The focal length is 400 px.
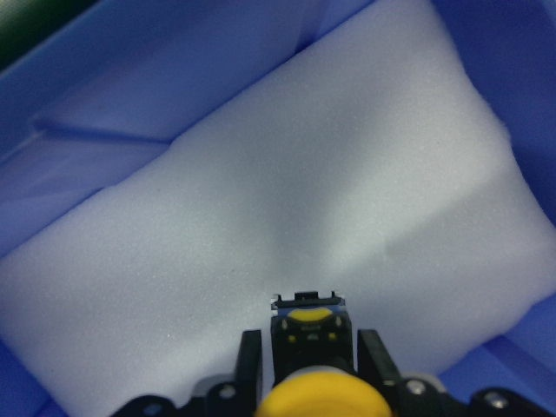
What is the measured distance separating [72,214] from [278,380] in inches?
5.65

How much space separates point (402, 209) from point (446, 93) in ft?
0.215

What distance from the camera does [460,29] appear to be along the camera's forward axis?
7.91 inches

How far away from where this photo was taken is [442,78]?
21.3 centimetres

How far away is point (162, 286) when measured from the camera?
22.1 centimetres

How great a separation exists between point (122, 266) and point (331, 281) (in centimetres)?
11.4

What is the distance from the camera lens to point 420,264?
0.729 feet

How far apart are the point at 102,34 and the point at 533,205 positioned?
22.6 cm

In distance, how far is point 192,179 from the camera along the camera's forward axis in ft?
0.706

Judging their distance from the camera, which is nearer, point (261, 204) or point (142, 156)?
point (142, 156)

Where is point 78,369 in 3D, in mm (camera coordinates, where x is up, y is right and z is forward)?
(-90, -112, 224)

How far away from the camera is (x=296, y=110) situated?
0.213 m

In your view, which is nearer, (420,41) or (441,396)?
(441,396)

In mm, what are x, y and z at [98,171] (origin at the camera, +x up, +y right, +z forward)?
(15, -76, 169)

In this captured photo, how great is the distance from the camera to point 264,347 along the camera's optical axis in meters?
0.221

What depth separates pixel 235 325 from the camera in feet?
0.730

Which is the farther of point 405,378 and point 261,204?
point 261,204
